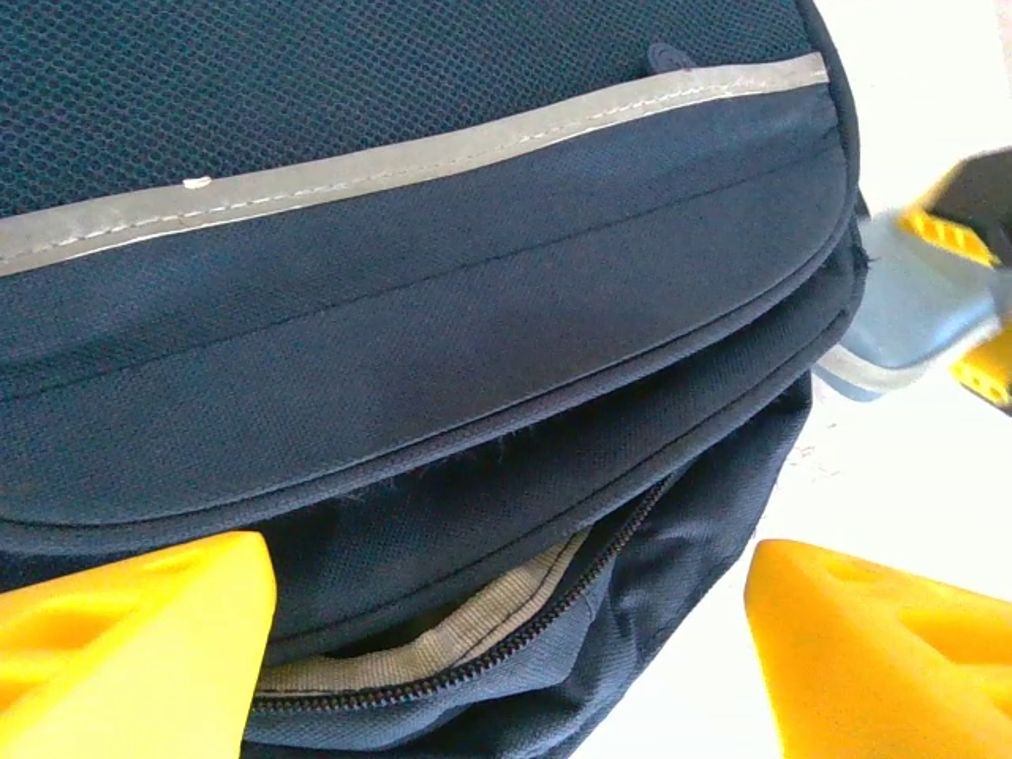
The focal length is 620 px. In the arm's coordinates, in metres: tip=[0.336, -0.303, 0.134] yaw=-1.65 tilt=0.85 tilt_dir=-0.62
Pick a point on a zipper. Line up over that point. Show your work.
Zipper: pixel (411, 675)
Going straight down, the gripper lands at: (433, 551)
Gap right in the picture ≈ -0.005 m
Gap up in the picture ≈ -0.020 m
Picture right, in the arm's axes = (cos(yaw), sin(yaw)) = (cos(-1.65), sin(-1.65)) = (-0.079, -0.997)
Picture up, in the arm's axes = (-sin(yaw), cos(yaw)) = (0.997, -0.079)
Move = gap right * picture right + gap up * picture up = -0.005 * (-0.079, -0.997) + (-0.020) * (0.997, -0.079) = (-0.020, 0.007) m
Goal = tip + move = (0.336, -0.303) + (-0.020, 0.007) = (0.316, -0.296) m
Distance to move = sqrt((-0.020)^2 + 0.007^2) = 0.021 m
Lined up to begin with (within 0.02 m)? 0.021 >= 0.02, so no
